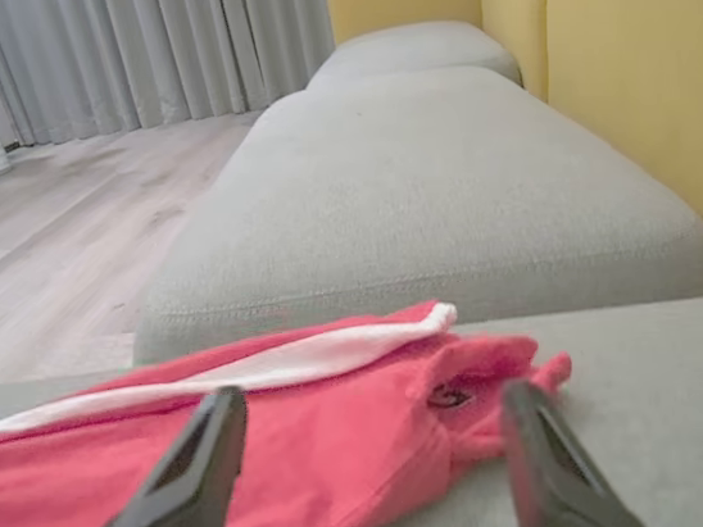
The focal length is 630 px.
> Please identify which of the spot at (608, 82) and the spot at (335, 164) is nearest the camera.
The spot at (335, 164)
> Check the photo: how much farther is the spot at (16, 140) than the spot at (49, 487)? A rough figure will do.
3.58 meters
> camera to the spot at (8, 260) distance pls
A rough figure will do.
1.91 meters
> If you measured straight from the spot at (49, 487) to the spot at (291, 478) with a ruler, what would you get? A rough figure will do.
0.09 meters
